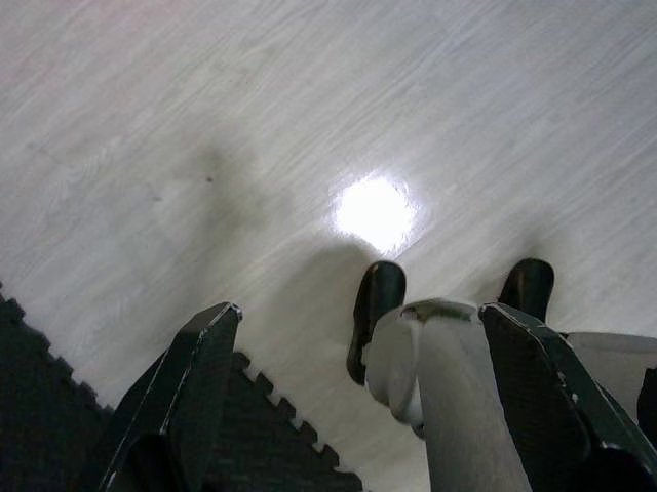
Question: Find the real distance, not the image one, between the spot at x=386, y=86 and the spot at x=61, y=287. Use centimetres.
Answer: 55.5 cm

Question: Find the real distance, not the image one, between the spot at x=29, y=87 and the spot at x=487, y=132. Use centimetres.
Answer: 64.8 cm

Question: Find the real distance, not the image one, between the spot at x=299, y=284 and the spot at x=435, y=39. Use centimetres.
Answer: 40.3 cm

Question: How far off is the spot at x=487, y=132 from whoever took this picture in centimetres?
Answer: 60.7 cm

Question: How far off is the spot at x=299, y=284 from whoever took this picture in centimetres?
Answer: 62.2 cm

